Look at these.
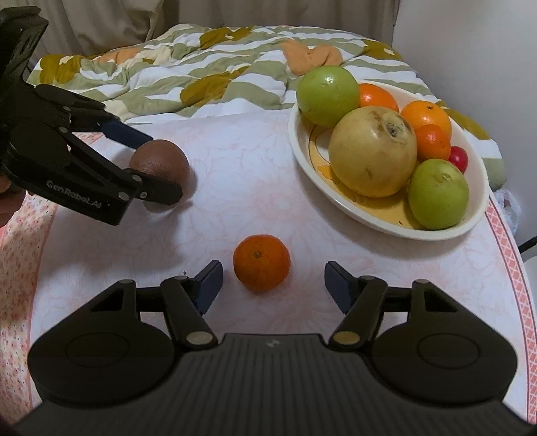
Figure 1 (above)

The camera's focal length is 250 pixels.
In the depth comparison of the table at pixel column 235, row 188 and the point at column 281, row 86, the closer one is the table at pixel column 235, row 188.
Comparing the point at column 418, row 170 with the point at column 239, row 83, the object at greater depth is the point at column 239, row 83.
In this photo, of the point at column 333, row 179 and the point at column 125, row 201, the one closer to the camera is the point at column 125, row 201.
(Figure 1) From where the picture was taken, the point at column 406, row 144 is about 16 cm away.
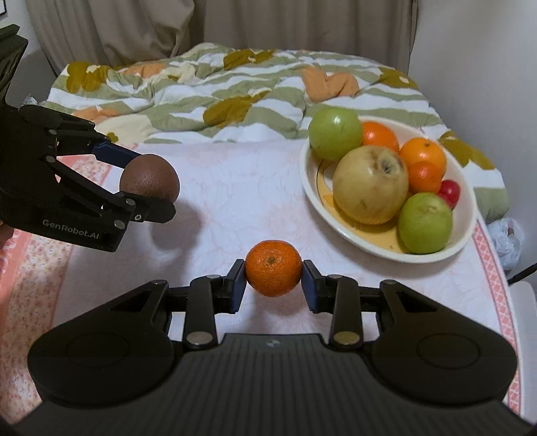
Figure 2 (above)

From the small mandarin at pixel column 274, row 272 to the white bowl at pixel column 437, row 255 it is 14 cm.
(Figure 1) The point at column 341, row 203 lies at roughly 16 cm from the camera.
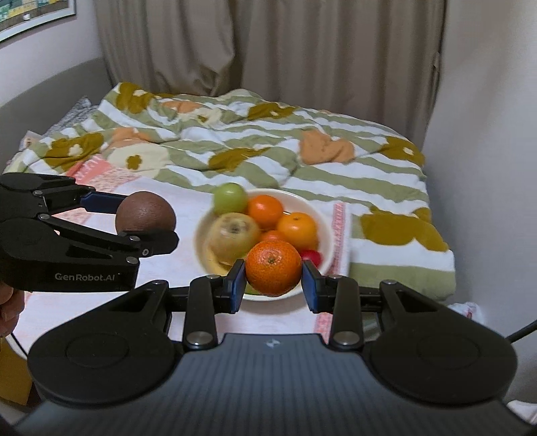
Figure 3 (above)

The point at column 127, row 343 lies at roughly 5 cm from the camera.
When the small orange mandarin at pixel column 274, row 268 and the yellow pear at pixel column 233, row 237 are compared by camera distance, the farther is the yellow pear.
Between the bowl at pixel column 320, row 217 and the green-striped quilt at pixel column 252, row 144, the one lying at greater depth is the green-striped quilt.
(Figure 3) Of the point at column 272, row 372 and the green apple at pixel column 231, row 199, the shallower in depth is the point at column 272, row 372.
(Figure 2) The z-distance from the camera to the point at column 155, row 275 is 20 cm.
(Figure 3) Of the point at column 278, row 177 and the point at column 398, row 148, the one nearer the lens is the point at column 278, row 177.
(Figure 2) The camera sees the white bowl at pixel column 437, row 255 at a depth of 17 cm.
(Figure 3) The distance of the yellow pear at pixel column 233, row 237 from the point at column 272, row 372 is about 27 cm.
